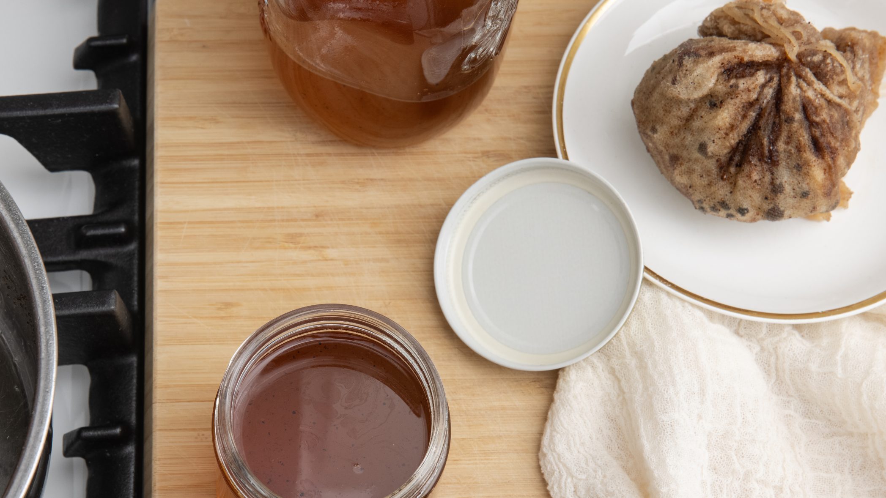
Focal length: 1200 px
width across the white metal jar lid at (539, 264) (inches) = 3
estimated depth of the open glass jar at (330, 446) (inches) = 15
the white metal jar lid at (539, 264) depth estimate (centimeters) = 44
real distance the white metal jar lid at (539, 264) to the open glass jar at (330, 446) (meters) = 0.11
